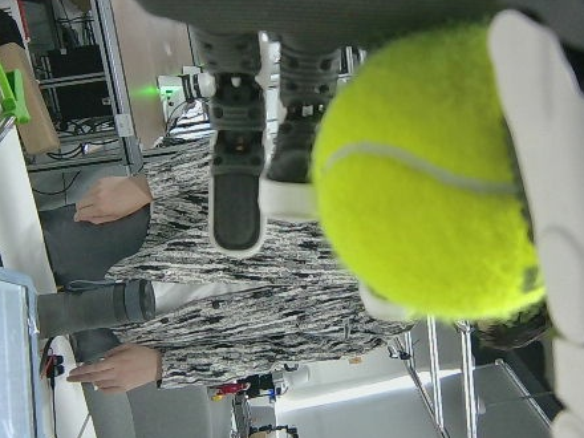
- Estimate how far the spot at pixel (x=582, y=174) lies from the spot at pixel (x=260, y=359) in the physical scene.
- 104.9 cm.
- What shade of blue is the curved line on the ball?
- The curved line on the ball isn't blue; it is a pale whitish grey.
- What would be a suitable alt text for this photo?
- A sideways view of a robotic hand holding a tennis ball in front of a person in a black-and-white patterned top.
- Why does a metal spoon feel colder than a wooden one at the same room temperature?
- Metal conducts heat away from your hand faster than wood does.
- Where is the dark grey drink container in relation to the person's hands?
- The dark grey drink container is between the person's two hands.
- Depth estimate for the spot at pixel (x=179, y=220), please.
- 105.6 cm.
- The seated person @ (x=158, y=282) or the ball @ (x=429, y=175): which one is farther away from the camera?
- The seated person.
